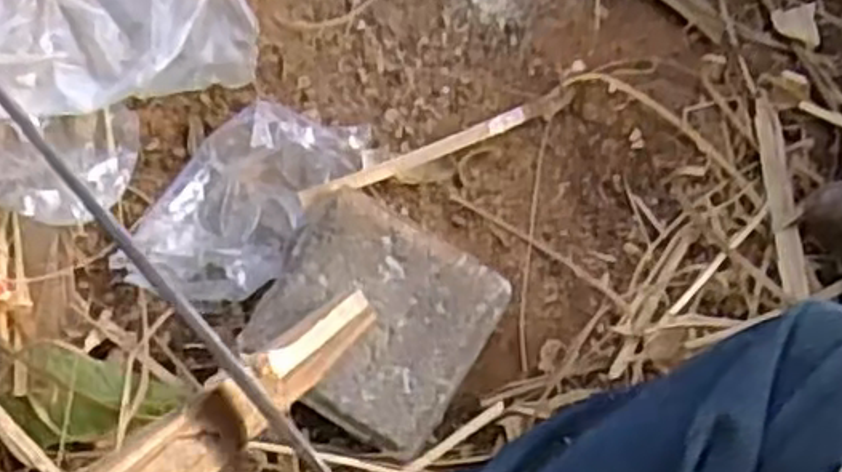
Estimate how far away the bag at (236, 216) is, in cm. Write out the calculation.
Edges: (348, 127), (200, 306)
Actual span ≈ 11.8 cm
Span in the image = √((348 - 200)² + (306 - 127)²) = 232 px
Focal length ≈ 1040 px
Depth = focal length × actual span / span in the image = 1040 × 11.8 / 232 = 52.9 cm
